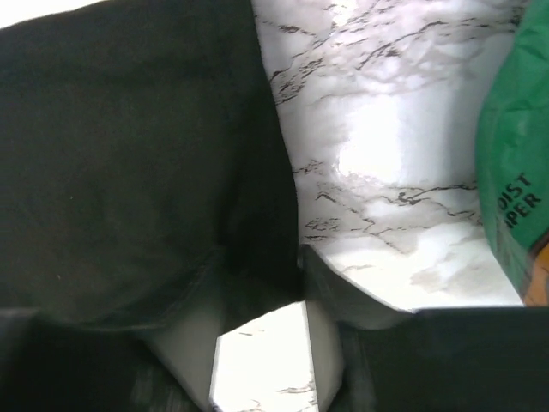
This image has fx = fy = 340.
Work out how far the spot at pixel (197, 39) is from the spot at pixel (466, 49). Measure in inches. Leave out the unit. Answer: 4
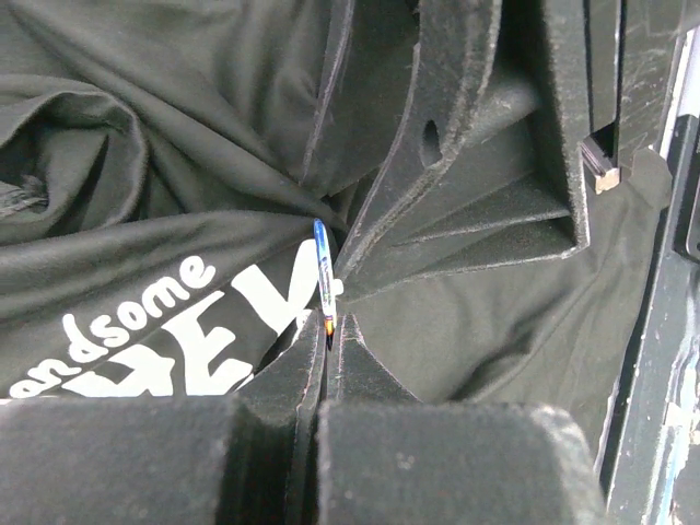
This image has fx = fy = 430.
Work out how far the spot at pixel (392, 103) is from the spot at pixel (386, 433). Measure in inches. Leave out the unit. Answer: 5
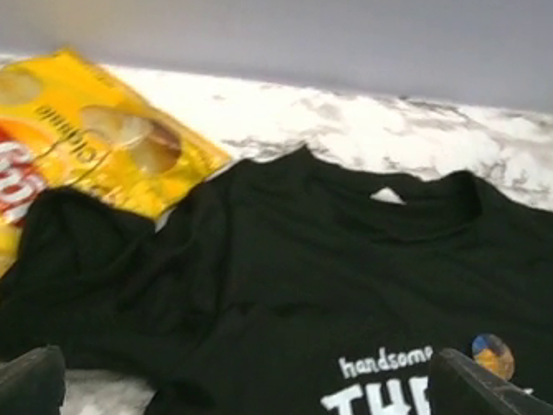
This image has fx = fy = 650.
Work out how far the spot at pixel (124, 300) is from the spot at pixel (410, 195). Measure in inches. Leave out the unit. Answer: 12
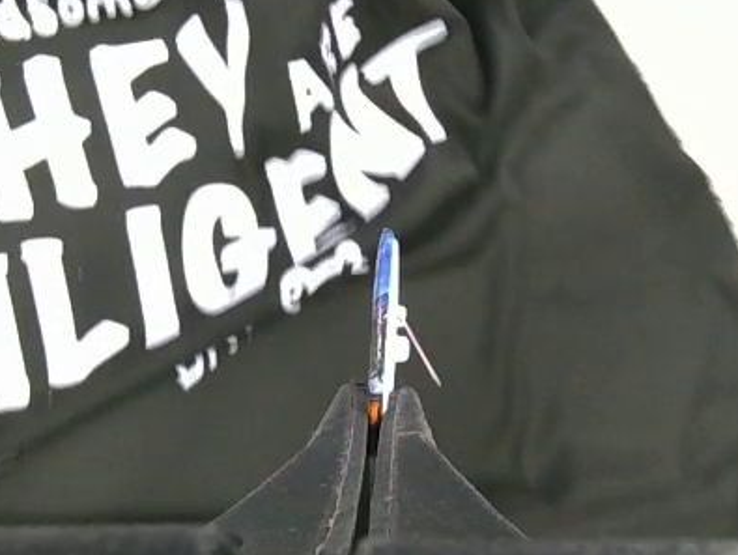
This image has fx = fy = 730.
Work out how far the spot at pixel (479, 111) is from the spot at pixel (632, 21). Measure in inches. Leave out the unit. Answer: 4
